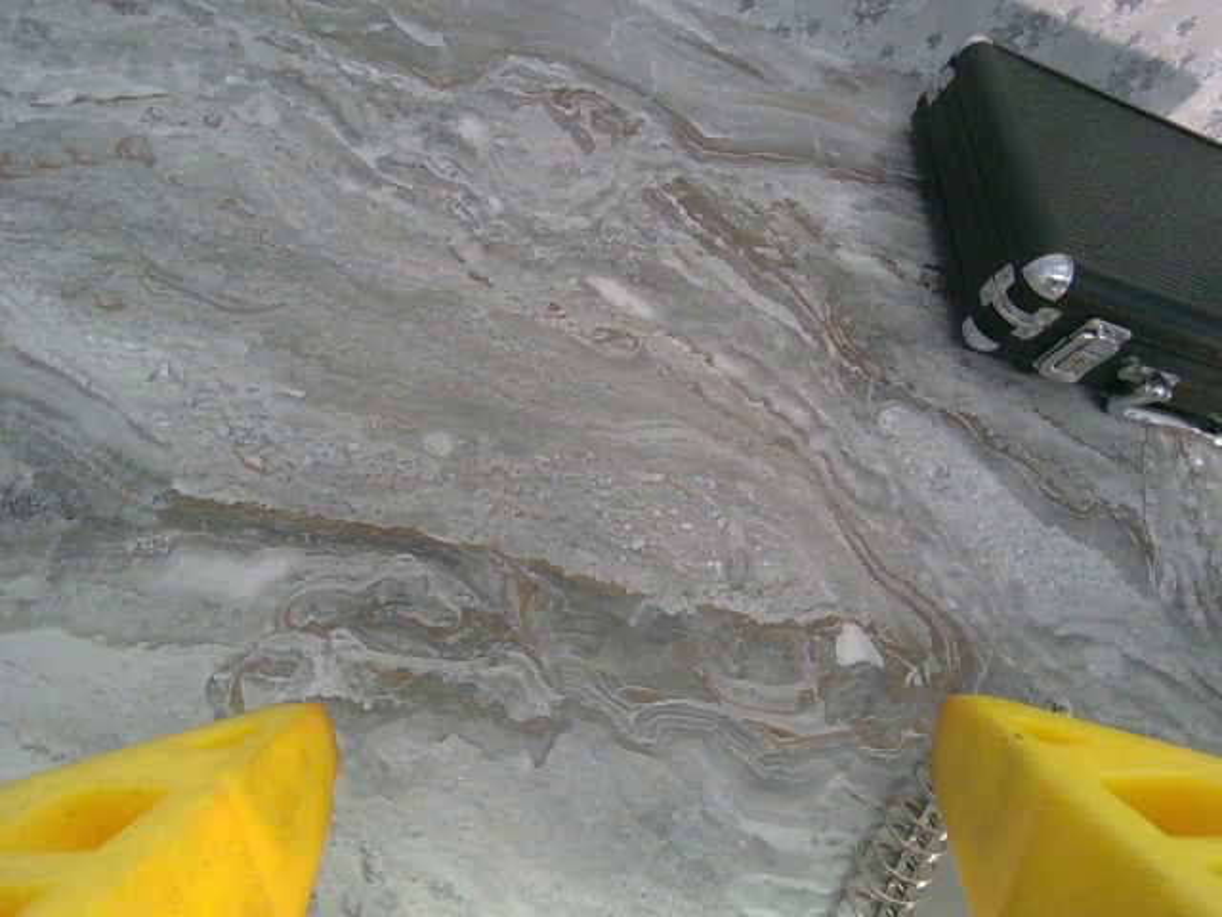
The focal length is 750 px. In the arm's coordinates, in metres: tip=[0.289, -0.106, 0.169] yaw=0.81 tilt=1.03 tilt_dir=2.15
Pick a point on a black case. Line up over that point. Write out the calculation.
Black case: at (1075, 201)
Where the gripper would land: (445, 837)
Error right in the image: about 0.272 m
Error up in the image: about 0.292 m
Image right, in the arm's axes = (cos(yaw), sin(yaw)) = (cos(0.81), sin(0.81)) = (0.689, 0.724)
Image up, in the arm's axes = (-sin(yaw), cos(yaw)) = (-0.724, 0.689)
Move = error right * image right + error up * image up = 0.272 * (0.689, 0.724) + 0.292 * (-0.724, 0.689) = (-0.024, 0.398) m
Goal = tip + move = (0.289, -0.106) + (-0.024, 0.398) = (0.265, 0.292) m
Distance to move = sqrt((-0.024)^2 + 0.398^2) = 0.399 m
Lined up to begin with (within 0.02 m)? 0.399 >= 0.02, so no
